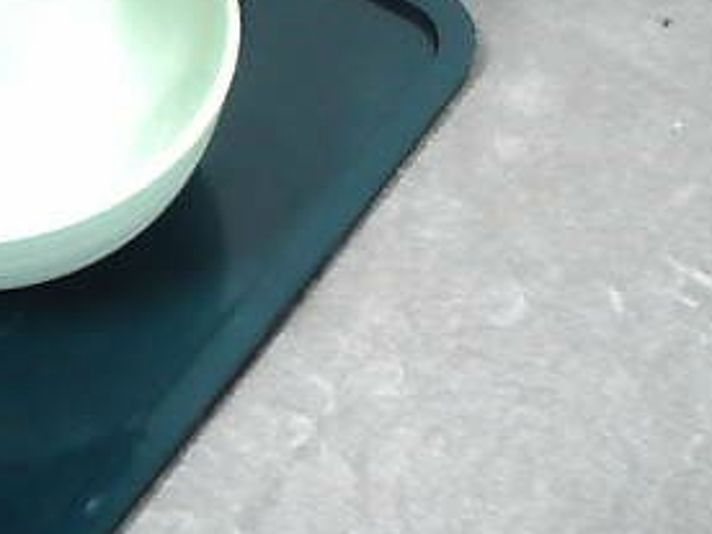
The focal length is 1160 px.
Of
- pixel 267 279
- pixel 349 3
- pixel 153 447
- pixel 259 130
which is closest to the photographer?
pixel 153 447

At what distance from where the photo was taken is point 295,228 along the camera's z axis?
0.334 m

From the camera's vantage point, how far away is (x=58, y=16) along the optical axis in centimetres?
33.6

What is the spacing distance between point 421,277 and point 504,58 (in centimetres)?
8.9

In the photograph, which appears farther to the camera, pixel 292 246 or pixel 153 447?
pixel 292 246

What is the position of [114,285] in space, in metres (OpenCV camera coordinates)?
(-0.066, 0.005, 0.318)

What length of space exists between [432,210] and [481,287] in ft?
0.096

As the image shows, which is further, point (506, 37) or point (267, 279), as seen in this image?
point (506, 37)

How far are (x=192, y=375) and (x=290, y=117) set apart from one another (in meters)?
0.095

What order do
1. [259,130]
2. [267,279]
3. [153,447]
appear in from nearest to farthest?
[153,447] → [267,279] → [259,130]

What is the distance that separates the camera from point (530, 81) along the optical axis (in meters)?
0.380

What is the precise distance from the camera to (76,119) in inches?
13.14

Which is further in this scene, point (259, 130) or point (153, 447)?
point (259, 130)

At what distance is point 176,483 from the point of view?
0.290 meters

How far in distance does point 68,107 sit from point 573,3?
0.561ft

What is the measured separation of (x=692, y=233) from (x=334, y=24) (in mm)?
127

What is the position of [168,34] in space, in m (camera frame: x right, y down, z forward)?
(-0.050, -0.062, 0.318)

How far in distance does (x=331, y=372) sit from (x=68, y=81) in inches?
4.50

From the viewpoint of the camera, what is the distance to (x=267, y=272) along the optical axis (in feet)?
1.053

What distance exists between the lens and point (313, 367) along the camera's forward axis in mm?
314

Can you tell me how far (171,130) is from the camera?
30.9 centimetres

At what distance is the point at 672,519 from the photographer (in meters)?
0.302

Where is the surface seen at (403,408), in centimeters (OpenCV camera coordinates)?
(1.3, 3.8, 31.0)
